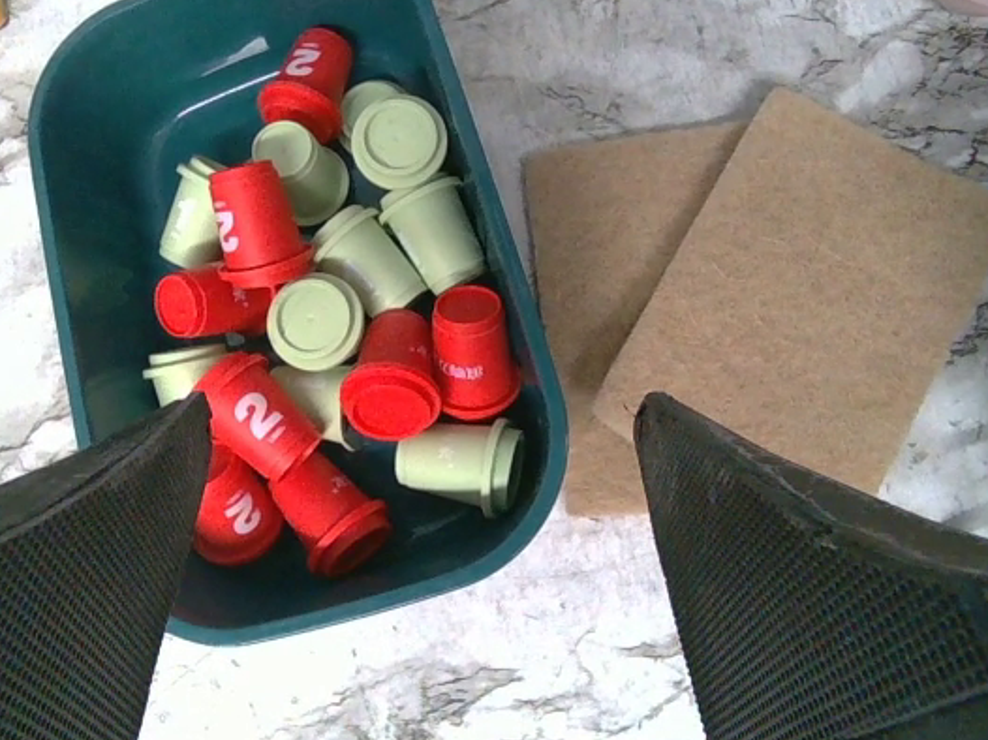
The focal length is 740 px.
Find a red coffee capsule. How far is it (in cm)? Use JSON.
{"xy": [474, 357], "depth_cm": 25.9}
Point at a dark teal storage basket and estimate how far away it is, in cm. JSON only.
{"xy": [156, 81], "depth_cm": 32.0}
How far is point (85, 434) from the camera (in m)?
0.256
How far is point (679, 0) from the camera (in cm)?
31.4
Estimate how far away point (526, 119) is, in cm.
31.7
